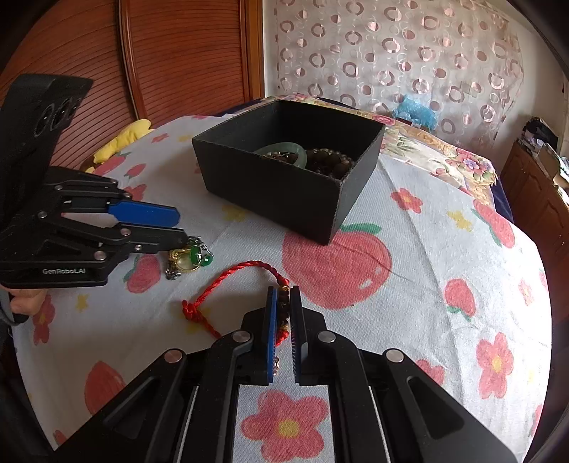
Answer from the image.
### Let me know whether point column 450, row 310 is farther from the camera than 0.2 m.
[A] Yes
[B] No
[B] No

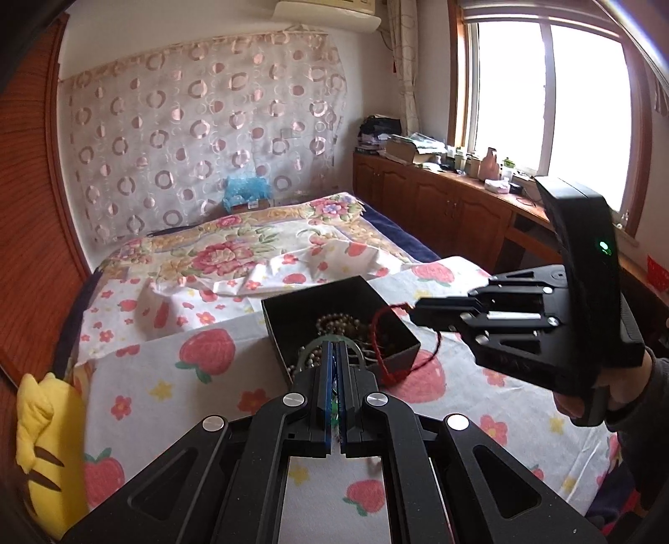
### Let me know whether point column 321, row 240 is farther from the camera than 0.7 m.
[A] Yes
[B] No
[A] Yes

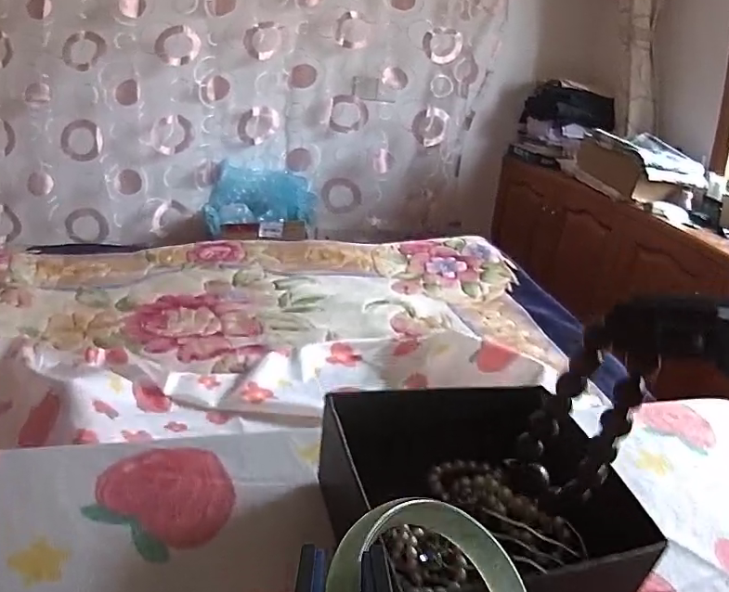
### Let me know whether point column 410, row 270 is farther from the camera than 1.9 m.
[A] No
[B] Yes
[A] No

